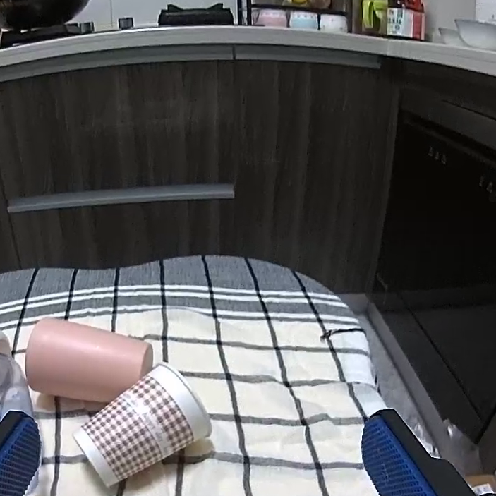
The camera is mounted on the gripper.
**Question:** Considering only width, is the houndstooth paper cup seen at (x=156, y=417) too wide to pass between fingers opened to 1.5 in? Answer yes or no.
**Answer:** yes

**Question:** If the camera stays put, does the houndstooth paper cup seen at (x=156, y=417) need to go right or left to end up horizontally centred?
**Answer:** right

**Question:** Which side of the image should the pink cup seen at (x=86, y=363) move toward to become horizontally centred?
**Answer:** right

